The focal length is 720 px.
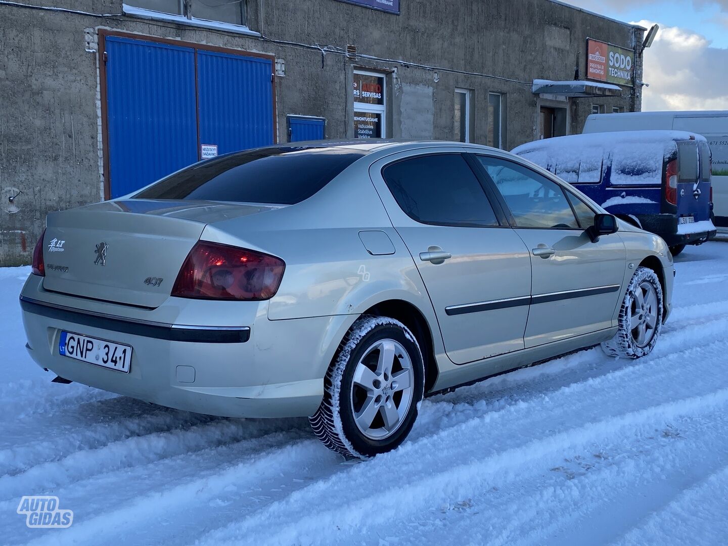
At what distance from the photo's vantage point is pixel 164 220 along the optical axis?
3.06 m

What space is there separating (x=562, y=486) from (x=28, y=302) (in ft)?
8.55

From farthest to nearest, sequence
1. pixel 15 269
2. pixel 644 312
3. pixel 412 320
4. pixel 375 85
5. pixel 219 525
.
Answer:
pixel 375 85 > pixel 15 269 > pixel 644 312 > pixel 412 320 > pixel 219 525

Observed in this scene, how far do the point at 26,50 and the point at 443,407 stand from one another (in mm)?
8377

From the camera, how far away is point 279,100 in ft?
41.9

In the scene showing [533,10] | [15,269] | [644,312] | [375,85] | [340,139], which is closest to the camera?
[340,139]

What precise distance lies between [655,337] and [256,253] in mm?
3650

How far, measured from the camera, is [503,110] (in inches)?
711

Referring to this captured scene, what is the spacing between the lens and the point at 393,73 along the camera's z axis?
14.9m

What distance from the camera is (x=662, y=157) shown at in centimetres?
1044

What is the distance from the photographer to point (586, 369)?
4.94 meters

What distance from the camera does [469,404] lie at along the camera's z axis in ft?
13.6

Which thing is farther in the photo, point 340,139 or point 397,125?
point 397,125

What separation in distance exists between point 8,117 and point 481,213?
26.1 feet

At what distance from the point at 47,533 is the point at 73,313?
1.03 metres

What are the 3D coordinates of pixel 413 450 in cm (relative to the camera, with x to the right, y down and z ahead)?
(23, 83, 339)

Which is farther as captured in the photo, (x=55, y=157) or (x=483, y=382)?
(x=55, y=157)

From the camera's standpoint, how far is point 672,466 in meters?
3.21

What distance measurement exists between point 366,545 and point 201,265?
1.24 m

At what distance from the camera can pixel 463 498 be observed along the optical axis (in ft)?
9.57

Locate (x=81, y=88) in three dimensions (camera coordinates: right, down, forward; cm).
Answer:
(-398, -261, 1022)

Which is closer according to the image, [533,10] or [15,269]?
[15,269]

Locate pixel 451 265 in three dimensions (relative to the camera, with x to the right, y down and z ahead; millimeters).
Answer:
(438, -37, 3637)
